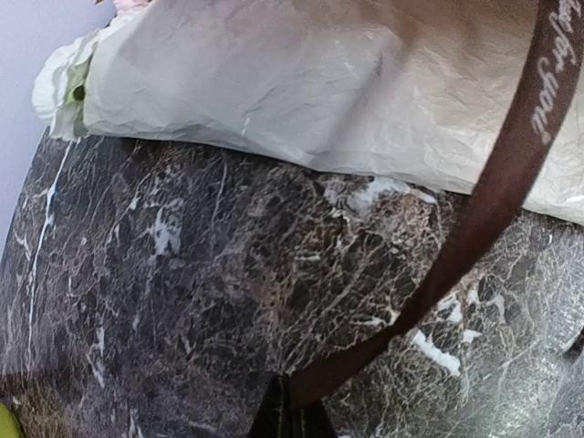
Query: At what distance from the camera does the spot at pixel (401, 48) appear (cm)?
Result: The spot at pixel (401, 48) sits about 9.4 centimeters away.
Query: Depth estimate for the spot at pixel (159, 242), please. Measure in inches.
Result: Approximately 6.6 inches.
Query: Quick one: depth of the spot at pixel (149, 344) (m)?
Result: Looks like 0.159 meters.
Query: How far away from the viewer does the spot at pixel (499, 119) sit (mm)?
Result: It's about 88 millimeters away.
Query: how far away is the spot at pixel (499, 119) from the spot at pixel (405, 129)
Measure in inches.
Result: Roughly 1.4 inches in a straight line.
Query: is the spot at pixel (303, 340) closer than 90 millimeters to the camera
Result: No.
